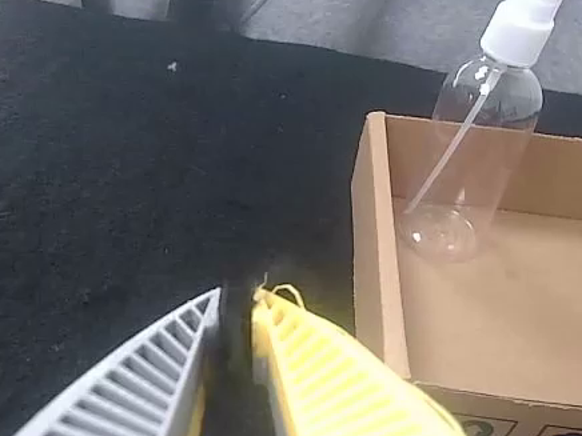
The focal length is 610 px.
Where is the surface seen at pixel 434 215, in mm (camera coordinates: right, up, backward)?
(73, 1, -307)

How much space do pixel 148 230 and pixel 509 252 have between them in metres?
0.184

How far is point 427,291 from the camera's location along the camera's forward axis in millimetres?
287

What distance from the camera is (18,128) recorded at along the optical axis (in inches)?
13.85

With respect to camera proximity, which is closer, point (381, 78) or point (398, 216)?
point (398, 216)

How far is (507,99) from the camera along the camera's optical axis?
252mm

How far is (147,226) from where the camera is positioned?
0.307 meters

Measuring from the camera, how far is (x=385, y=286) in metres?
0.222

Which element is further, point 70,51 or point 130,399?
point 70,51

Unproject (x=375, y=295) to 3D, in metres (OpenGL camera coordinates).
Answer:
(0.032, -0.029, -0.231)

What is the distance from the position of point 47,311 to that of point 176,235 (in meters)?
0.071

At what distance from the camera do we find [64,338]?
0.254 m

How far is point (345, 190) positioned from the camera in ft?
1.146

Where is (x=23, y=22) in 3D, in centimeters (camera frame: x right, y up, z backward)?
(-19.7, 14.5, -44.2)

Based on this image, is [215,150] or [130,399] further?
[215,150]

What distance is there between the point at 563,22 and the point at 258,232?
0.375m

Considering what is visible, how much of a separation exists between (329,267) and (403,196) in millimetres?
63

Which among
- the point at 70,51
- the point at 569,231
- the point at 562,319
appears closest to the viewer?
the point at 562,319

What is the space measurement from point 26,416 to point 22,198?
124mm

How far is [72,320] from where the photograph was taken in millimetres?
261

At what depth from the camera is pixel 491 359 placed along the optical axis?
10.36 inches

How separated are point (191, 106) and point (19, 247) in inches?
5.94

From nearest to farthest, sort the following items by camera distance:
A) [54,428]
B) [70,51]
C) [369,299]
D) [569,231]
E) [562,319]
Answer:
[54,428] < [369,299] < [562,319] < [569,231] < [70,51]
